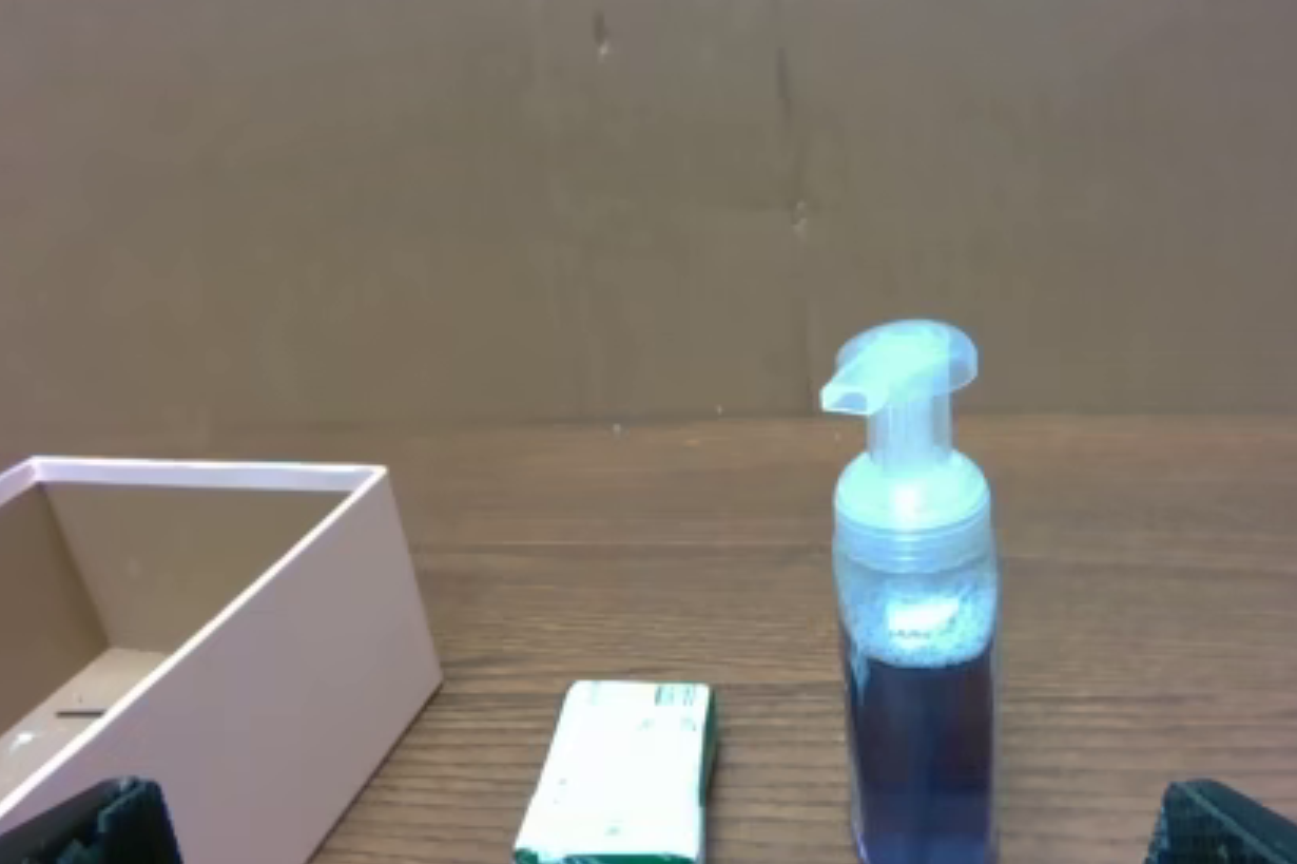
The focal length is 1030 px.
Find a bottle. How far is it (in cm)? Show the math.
Pixel: (912, 549)
Edges: (843, 623), (995, 612)
Span in the image = sqrt((995 - 843)^2 + (623 - 612)^2) = 152 px
Actual span ≈ 3.9 cm
Depth = focal length * actual span / span in the image = 1030 * 3.9 / 152 = 26.4 cm
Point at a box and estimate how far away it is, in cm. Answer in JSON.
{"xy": [137, 618], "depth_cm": 48.3}
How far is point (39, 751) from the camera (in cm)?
43.0
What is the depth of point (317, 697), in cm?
35.6
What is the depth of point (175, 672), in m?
0.292
